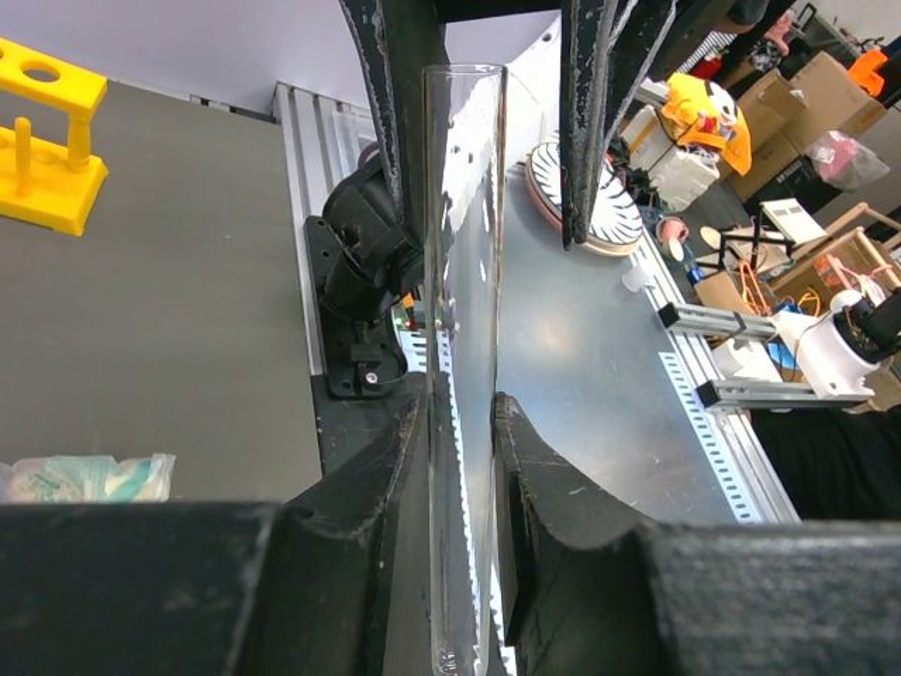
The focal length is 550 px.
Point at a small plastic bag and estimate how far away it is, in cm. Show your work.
Position in the image: (842, 161)
Endpoints: (820, 138), (866, 184)
Apparent span = sqrt((866 - 820)^2 + (184 - 138)^2) = 65 px
Actual span: about 37.3 cm
Distance = focal length * actual span / apparent span = 550 * 37.3 / 65 = 315.6 cm
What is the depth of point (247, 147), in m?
0.565
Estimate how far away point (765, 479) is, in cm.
69.5
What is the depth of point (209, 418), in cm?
39.4
